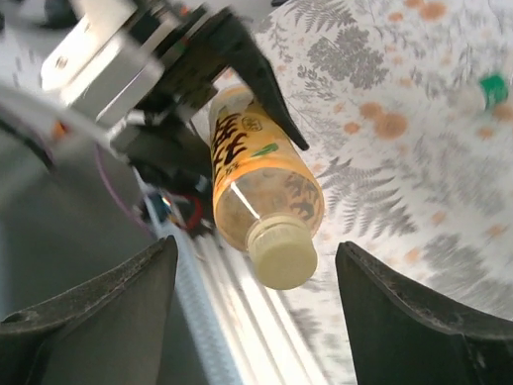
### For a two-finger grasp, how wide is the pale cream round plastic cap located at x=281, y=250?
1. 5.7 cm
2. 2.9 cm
2.

